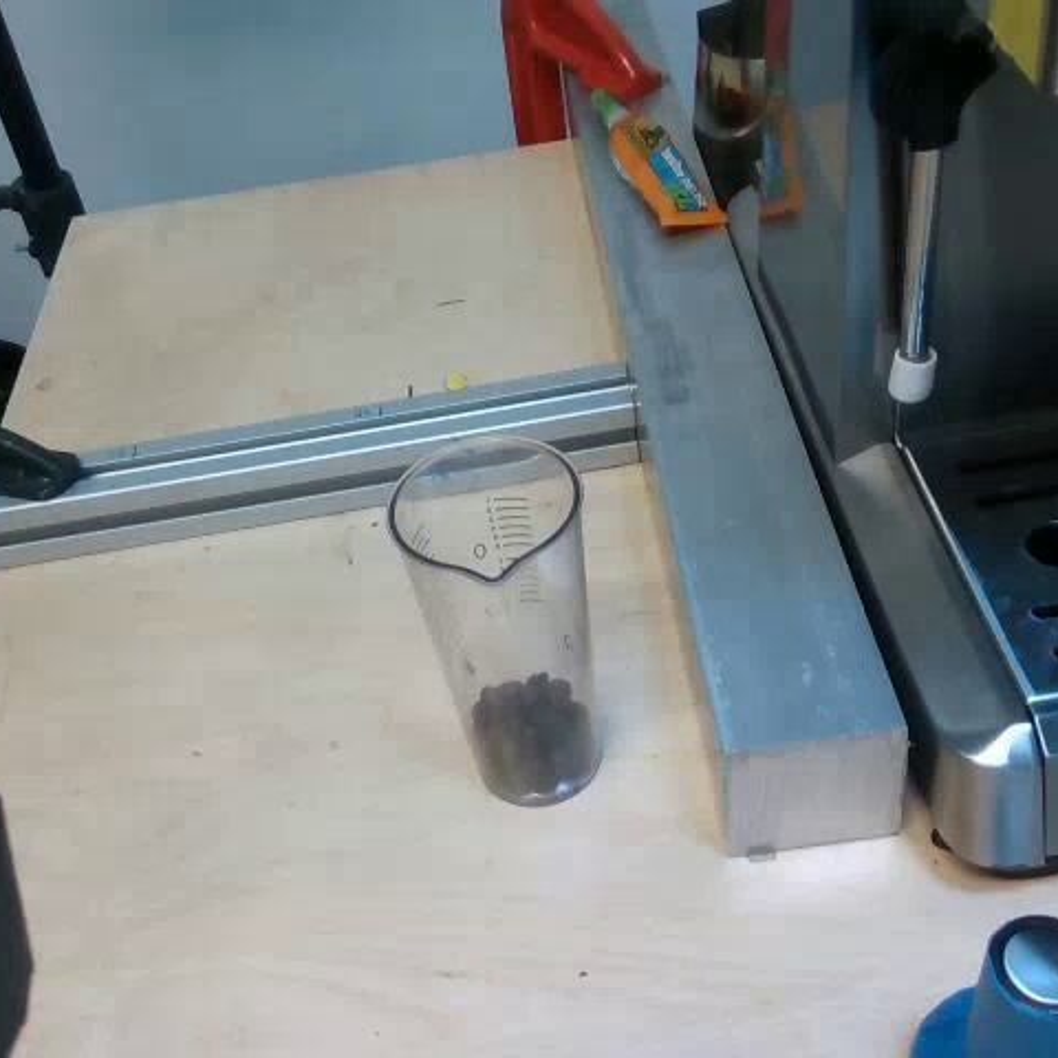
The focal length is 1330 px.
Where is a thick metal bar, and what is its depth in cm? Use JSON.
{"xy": [338, 461], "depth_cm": 51.3}
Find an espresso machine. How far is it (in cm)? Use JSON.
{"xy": [979, 276], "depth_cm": 39.5}
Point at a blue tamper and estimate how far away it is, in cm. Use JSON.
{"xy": [1034, 1003], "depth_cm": 26.1}
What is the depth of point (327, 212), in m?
0.702
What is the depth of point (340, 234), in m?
0.685
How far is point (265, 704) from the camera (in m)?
0.465
